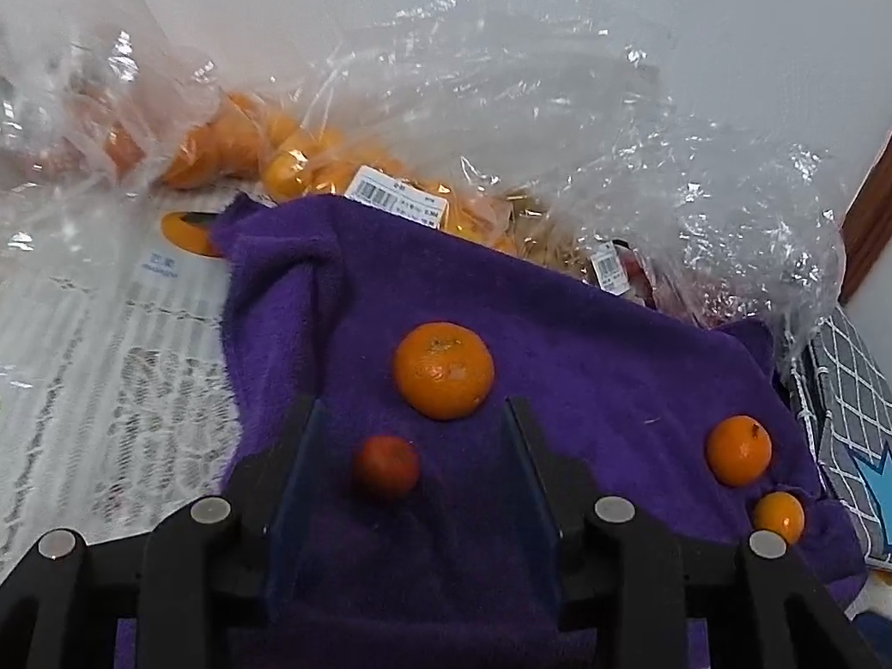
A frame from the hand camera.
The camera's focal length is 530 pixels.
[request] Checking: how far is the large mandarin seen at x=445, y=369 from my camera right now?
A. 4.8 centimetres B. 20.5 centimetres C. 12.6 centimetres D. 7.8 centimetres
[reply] B
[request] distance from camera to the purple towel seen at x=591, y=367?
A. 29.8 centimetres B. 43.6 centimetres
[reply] A
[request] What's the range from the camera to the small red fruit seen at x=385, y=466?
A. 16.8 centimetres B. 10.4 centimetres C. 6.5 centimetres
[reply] A
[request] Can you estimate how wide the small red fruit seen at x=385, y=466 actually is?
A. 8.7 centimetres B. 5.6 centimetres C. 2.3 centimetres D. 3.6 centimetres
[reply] C
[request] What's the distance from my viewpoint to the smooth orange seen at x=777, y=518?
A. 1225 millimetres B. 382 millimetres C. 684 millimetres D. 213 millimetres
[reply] D
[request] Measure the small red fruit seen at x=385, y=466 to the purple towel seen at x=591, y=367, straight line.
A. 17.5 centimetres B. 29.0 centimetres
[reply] A
